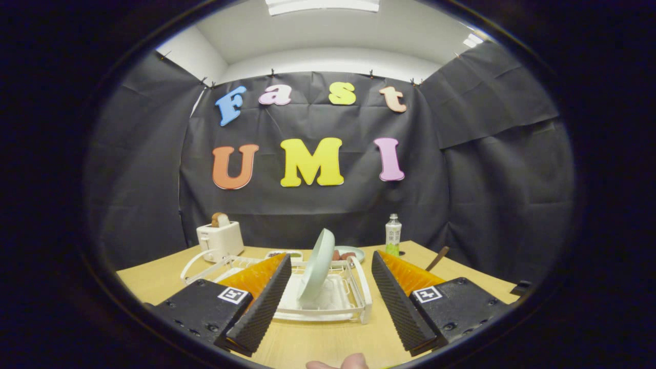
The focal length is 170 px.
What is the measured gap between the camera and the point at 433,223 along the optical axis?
90.8cm

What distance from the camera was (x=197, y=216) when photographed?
2.431 ft

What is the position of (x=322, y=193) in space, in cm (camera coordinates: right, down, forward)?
(-5.6, 3.5, 87.9)

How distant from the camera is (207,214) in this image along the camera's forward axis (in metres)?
0.760

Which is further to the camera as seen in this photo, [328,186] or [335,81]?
[335,81]

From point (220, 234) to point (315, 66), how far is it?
4.870 ft

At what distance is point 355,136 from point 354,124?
10.6cm

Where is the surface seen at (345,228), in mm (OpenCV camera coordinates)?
(70, 248, 868)

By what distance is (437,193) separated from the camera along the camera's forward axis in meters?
0.927

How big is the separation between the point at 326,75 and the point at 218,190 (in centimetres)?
119.9

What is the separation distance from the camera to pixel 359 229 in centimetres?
87.7

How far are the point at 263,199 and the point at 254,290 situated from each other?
0.826 metres

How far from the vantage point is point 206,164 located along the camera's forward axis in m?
0.785

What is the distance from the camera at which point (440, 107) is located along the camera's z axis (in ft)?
2.925

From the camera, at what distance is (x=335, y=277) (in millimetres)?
443

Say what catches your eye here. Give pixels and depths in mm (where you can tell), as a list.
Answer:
- flat tray [296,255]: 646 mm
- pale green plate [318,264]
- wooden table [318,343]
- white toaster [220,240]: 472 mm
- green-labelled bottle [393,234]: 556 mm
- white dish rack [359,302]

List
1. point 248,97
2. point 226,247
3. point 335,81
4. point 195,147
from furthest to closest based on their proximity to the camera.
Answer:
point 335,81 > point 248,97 > point 195,147 > point 226,247

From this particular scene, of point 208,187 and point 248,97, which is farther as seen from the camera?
point 248,97
